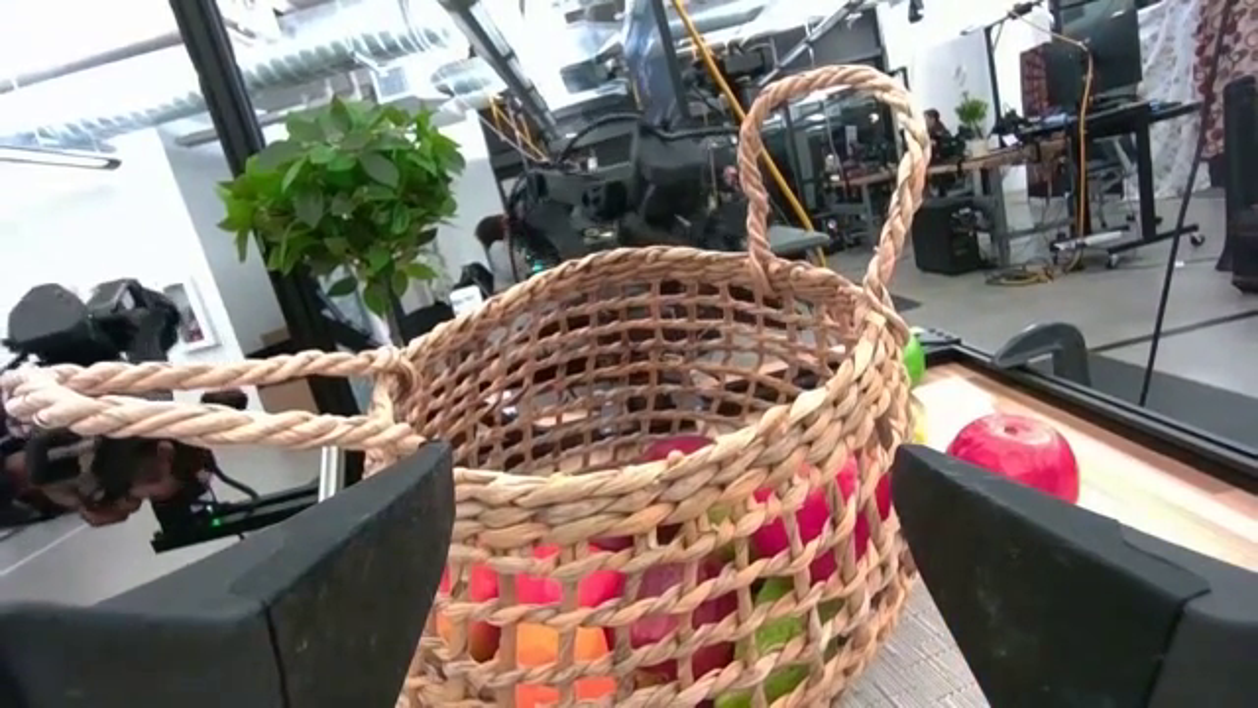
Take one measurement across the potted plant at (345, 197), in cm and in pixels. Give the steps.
Physical size ≈ 18.4 cm
Opposite edges: (308, 270), (393, 106)
Size in pixels = sqrt((393 - 308)^2 + (270 - 106)^2) = 185 px
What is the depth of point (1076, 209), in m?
3.812
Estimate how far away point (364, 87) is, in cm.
469.9
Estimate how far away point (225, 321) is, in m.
5.121
